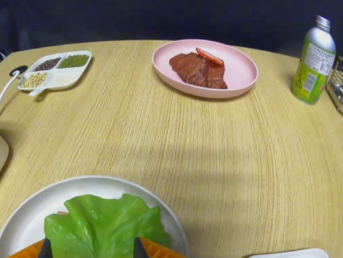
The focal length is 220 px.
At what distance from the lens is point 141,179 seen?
0.269 metres

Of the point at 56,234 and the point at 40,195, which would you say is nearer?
the point at 56,234

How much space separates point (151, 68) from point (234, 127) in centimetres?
22.3

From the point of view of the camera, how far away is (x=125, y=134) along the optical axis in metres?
0.321

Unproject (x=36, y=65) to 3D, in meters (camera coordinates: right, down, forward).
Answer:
(-0.324, -0.198, 0.474)

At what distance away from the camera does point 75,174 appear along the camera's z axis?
0.272 metres

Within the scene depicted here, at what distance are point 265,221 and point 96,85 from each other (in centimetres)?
38.1

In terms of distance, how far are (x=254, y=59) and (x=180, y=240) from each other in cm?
46.3

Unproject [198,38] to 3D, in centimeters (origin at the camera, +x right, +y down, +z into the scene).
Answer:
(10.1, -30.0, 62.3)

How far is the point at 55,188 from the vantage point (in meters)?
0.224

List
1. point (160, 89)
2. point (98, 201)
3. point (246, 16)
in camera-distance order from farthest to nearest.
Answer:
1. point (246, 16)
2. point (160, 89)
3. point (98, 201)

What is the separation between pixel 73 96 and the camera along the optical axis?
0.390m

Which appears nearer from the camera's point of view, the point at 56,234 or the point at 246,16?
the point at 56,234

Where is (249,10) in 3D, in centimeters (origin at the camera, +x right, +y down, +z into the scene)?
(25.4, -36.6, 51.5)

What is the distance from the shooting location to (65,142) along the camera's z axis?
31.1cm

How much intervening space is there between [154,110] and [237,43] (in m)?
0.425

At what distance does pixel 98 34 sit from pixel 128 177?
2.021 feet

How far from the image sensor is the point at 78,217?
0.177 m

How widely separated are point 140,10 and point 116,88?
0.363 m

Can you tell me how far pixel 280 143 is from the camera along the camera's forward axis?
12.05 inches

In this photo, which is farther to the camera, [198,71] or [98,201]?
[198,71]

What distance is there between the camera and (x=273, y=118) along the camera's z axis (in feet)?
1.126

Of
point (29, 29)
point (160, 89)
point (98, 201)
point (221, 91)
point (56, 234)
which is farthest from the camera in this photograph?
point (29, 29)
